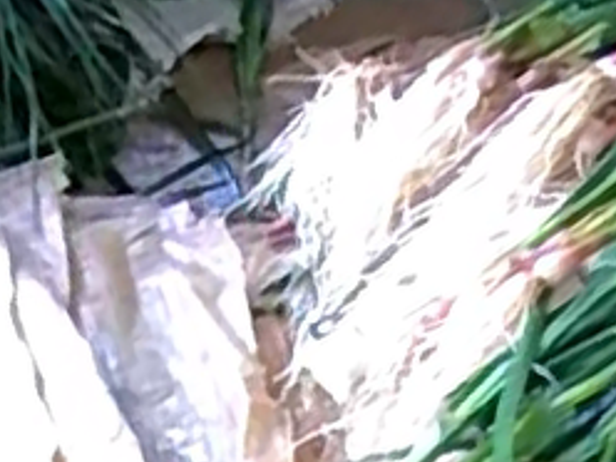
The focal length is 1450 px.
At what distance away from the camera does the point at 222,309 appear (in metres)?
0.854

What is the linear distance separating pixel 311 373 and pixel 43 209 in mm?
287

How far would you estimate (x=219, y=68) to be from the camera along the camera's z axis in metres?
1.182

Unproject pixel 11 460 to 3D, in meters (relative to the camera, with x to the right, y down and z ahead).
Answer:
(-0.150, 0.116, 0.748)

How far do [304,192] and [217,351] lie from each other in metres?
0.106

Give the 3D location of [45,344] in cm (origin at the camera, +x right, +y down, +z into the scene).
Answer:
(-14.2, 6.1, 79.6)

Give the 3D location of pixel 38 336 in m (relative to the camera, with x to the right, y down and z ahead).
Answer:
(-0.146, 0.057, 0.800)

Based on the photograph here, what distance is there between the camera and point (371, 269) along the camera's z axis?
77.1cm

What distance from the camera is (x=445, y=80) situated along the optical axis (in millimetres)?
814

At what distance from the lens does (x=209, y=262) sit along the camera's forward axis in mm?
908

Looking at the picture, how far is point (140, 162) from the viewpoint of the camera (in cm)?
111.3

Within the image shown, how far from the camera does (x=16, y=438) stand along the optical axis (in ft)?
2.490

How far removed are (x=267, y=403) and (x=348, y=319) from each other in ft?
0.194

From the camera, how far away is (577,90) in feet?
2.499

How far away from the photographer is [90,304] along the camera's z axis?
0.891 meters
